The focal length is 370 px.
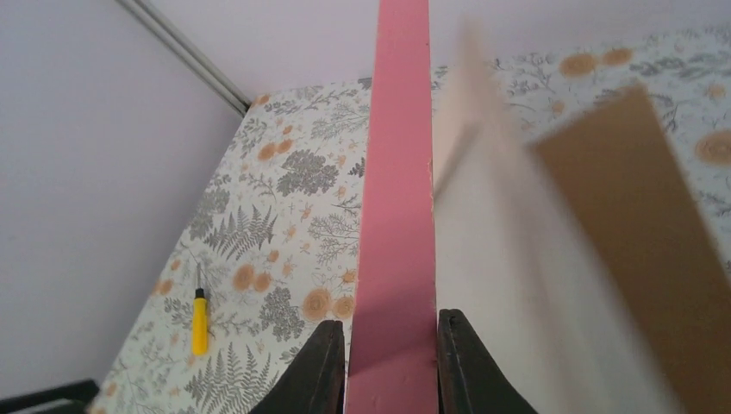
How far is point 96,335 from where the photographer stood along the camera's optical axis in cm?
60.6

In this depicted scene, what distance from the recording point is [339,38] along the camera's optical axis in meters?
0.575

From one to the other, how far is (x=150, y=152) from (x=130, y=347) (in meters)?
0.333

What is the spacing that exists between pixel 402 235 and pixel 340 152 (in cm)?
49.1

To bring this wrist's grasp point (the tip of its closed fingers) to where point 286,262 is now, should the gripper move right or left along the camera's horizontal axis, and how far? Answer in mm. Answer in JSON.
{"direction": "left", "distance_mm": 114}

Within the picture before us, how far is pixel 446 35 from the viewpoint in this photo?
1.675ft

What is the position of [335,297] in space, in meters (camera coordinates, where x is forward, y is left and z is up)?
(0.451, 0.038, -0.107)

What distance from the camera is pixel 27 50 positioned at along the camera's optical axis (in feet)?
1.696

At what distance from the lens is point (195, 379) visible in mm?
494

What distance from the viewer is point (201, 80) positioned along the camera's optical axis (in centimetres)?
73.9

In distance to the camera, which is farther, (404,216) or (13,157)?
(13,157)

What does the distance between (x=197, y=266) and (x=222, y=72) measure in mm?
402

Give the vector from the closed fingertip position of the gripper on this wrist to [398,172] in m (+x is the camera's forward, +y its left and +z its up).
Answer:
(0.009, -0.007, 0.044)

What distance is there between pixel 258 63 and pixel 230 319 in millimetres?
463

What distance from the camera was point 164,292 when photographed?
2.013 feet

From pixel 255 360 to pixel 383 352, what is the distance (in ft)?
1.430

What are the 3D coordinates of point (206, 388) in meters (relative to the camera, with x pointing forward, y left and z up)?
(0.478, 0.209, -0.232)

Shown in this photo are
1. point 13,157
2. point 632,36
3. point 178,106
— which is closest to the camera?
point 632,36

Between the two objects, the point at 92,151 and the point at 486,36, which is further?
the point at 92,151

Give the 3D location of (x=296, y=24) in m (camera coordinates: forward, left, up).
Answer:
(0.574, 0.111, 0.289)

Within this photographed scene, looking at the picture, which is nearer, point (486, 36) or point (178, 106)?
point (486, 36)

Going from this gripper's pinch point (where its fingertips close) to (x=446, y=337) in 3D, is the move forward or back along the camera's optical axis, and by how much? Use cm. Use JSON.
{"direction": "back", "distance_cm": 2.1}

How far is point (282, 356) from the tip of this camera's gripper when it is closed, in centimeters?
39.4

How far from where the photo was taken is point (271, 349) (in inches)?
18.08

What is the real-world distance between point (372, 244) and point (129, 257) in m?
0.691

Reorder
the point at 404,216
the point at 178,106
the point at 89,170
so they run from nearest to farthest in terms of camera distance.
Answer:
the point at 404,216 < the point at 89,170 < the point at 178,106

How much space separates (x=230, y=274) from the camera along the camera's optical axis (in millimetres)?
559
